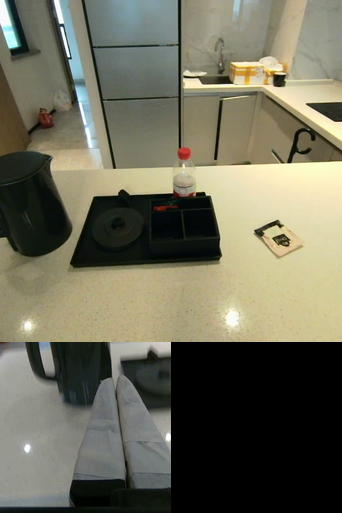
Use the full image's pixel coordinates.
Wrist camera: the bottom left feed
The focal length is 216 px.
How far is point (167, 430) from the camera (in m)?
0.43
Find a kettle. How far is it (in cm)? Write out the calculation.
Location: (78, 348)
Endpoints: (27, 354), (110, 349)
Apparent size = sqrt((110 - 27)^2 + (354 - 349)^2) = 83 px
Physical size ≈ 17.3 cm
Distance = focal length * physical size / apparent size = 216 * 17.3 / 83 = 45.0 cm
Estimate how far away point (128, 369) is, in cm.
63.1
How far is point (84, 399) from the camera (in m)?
0.50
